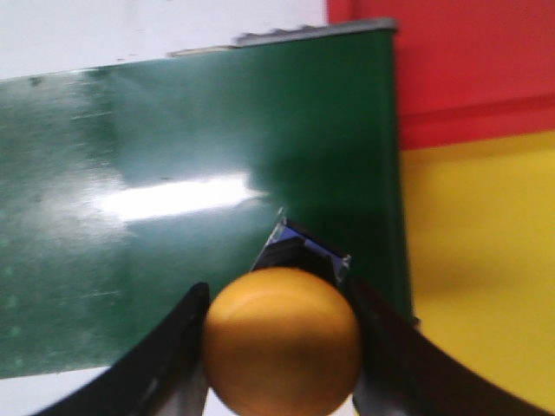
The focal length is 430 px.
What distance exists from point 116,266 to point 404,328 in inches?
6.44

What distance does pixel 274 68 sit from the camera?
8.13 inches

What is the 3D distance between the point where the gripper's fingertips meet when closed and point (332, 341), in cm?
2.5

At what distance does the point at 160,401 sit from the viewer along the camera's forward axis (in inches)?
2.64

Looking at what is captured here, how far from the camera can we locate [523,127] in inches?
9.52

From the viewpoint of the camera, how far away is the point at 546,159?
0.886 feet

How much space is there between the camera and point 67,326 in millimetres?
215

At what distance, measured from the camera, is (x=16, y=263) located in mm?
214

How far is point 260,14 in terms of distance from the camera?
0.279 m

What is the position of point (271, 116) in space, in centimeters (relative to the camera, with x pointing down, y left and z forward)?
(-3.9, 0.2, 20.7)

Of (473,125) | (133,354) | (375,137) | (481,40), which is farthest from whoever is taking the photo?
(481,40)

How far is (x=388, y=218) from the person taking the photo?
208 millimetres

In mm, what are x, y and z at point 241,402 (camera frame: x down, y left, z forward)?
(44, 7, 93)

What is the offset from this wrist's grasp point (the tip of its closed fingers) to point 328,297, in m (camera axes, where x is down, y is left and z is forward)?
(-0.009, -0.009, -0.019)

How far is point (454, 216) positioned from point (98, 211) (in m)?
0.211

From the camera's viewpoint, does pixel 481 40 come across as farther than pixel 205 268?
Yes

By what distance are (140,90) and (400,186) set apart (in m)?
0.136

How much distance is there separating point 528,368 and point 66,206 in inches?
11.43

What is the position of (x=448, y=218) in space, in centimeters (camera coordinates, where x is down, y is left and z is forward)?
(1.3, -11.1, 27.4)

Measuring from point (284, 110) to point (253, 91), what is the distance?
0.017 m

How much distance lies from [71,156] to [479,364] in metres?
0.271

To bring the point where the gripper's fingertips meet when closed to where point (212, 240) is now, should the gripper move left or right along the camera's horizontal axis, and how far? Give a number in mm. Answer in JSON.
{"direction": "left", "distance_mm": 34}

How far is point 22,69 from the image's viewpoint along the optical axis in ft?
0.937

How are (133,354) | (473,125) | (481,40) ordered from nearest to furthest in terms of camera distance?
(133,354) < (473,125) < (481,40)

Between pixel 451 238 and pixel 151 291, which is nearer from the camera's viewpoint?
pixel 151 291

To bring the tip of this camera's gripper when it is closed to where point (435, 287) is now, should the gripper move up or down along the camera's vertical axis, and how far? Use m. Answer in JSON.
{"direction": "down", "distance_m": 0.025}

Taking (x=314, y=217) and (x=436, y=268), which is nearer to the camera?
(x=314, y=217)
